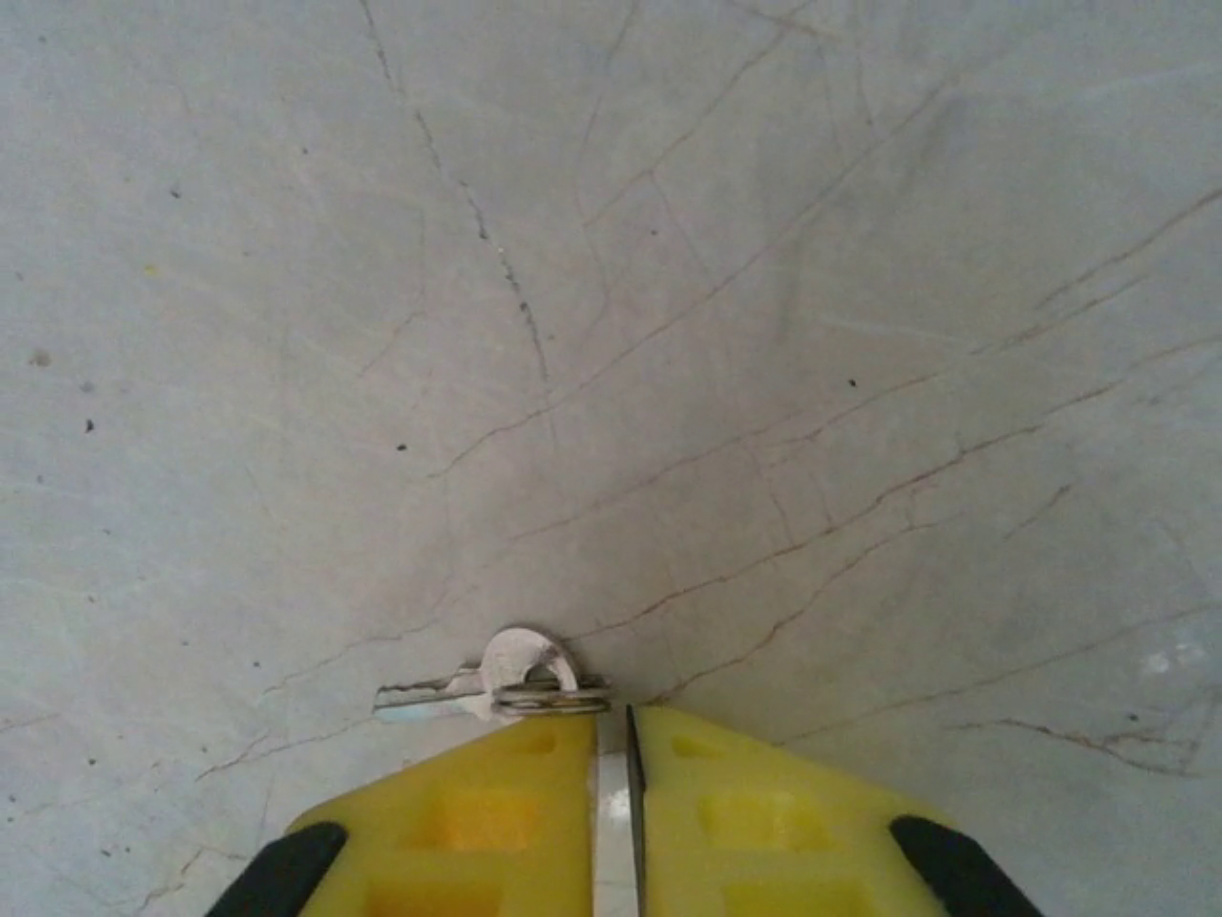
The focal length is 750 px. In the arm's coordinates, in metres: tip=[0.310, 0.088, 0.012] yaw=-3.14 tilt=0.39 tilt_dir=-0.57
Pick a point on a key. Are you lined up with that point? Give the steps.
Key: pixel (468, 681)
Going straight down, the gripper lands at: (620, 733)
Offset right in the image ≈ -0.022 m
Offset up in the image ≈ 0.003 m
Image right, in the arm's axes = (cos(yaw), sin(yaw)) = (cos(-3.14), sin(-3.14)) = (-1.000, -0.002)
Image up, in the arm's axes = (-sin(yaw), cos(yaw)) = (0.002, -1.000)
Move = offset right * image right + offset up * image up = -0.022 * (-1.000, -0.002) + 0.003 * (0.002, -1.000) = (0.022, -0.003) m
New position = tip + move = (0.310, 0.088) + (0.022, -0.003) = (0.332, 0.085) m
Length of the move = sqrt(0.022^2 + (-0.003)^2) = 0.022 m
Lined up (within 0.02 m)? 0.022 >= 0.02, so no
